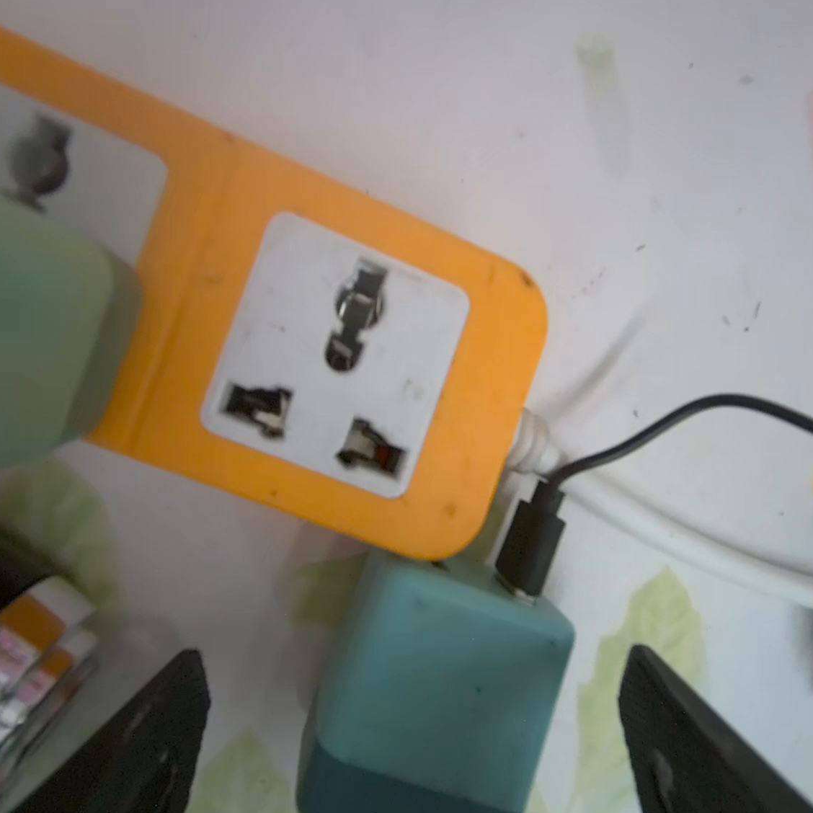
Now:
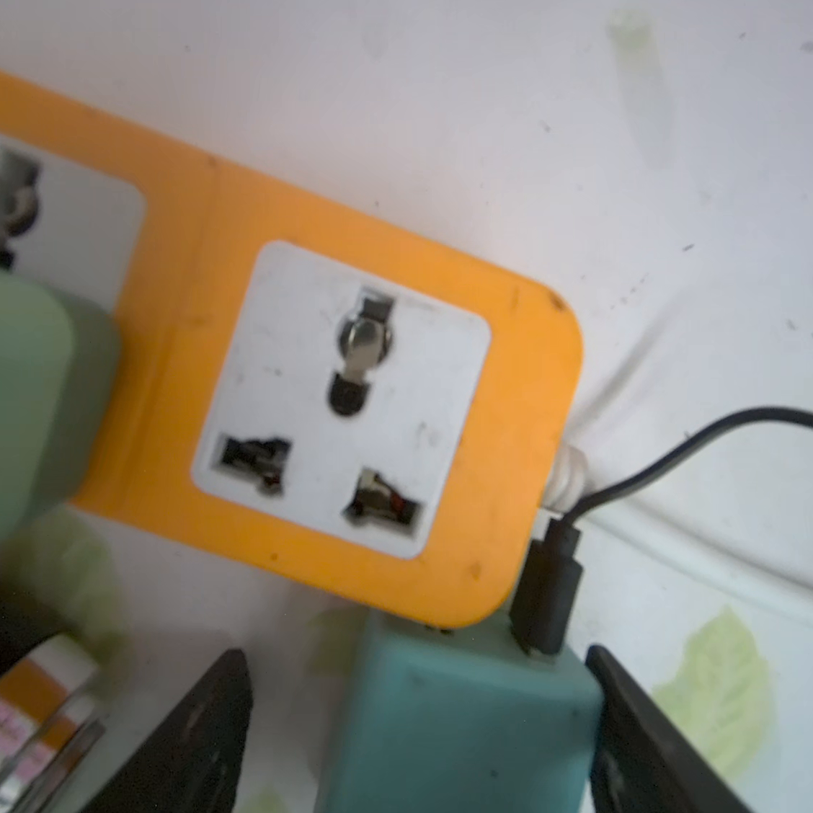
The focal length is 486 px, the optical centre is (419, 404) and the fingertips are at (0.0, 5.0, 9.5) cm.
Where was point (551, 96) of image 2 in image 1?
[525, 105]
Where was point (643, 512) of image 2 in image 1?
[601, 480]
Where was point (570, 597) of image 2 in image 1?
[551, 550]
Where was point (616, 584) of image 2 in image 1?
[573, 543]
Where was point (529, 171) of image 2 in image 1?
[503, 170]
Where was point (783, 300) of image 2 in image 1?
[718, 298]
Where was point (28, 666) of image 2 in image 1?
[29, 600]
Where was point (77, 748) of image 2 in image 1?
[74, 678]
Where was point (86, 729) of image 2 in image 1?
[83, 663]
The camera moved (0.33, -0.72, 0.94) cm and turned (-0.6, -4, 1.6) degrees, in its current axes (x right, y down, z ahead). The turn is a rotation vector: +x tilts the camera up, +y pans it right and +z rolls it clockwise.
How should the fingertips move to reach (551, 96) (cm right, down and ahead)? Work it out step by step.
Match in image 1: (525, 105)
Lens distortion: small
With the camera's turn undone = (525, 105) rotated by (0.6, 4, -1.6) degrees = (553, 89)
Shift in y = 89 − 96 = -7 px, too small to triangulate
Depth by eye ≈ 10.0 cm
Right of the camera ≈ 2.7 cm
Down from the camera ≈ -5.9 cm
From the fingertips = (right, down, depth) − fingertips = (2.7, -5.9, 10.0) − (0.0, 5.0, 9.5) = (2.7, -10.9, 0.5) cm
Would closing now pinch that exact spot? no
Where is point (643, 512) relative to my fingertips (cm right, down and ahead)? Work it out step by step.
Match in image 1: (601, 480)
Lens distortion: small
With the camera's turn undone = (601, 480) rotated by (0.6, 4, -1.6) degrees = (643, 471)
Shift in y = 471 − 512 = -41 px
Pixels from centre = 471 − 404 = 67 px
Depth = (focal length × move down − pixels from centre × move ahead) ÷ shift = (486 × (-0.72) − 67 × 0.94) ÷ (-41) = (-349.92 − 62.98) ÷ (-41) = -412.9 ÷ (-41) = 10.1 cm
Right of the camera ≈ 4.7 cm
Down from the camera ≈ 2.1 cm
From the fingertips = (right, down, depth) − fingertips = (4.7, 2.1, 10.1) − (0.0, 5.0, 9.5) = (4.7, -2.9, 0.6) cm
Would closing now pinch that exact spot? no
